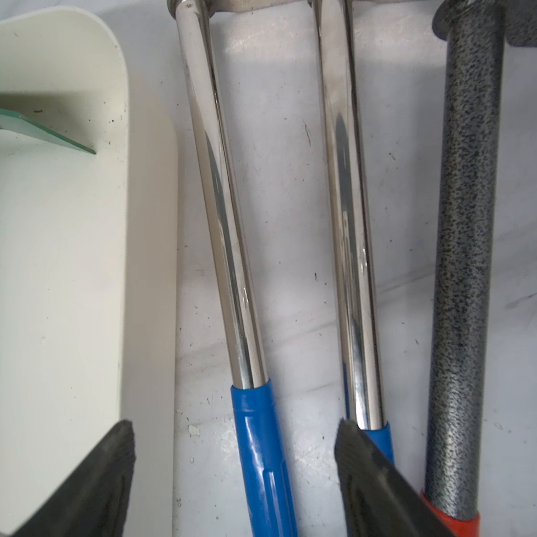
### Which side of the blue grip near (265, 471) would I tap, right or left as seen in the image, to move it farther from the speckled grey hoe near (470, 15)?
Right

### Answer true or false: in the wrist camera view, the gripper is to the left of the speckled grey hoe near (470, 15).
True

